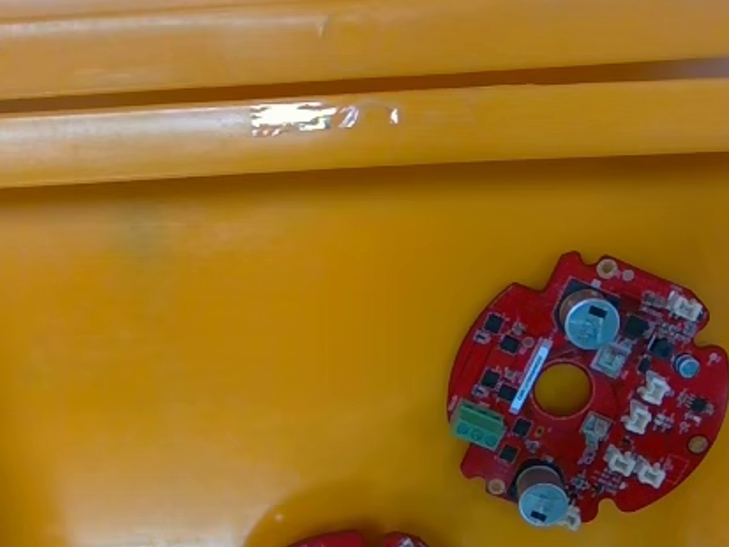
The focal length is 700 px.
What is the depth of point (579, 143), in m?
0.149
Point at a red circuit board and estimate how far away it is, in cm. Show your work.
Pixel: (500, 346)
Edge pixels: (466, 338), (711, 442)
Span in the image = sqrt((711 - 466)^2 + (442 - 338)^2) = 266 px
Actual span: about 9.0 cm
Distance from the camera = focal length * actual span / span in the image = 700 * 9.0 / 266 = 23.7 cm
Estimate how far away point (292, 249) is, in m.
0.221
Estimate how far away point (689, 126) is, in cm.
14.8
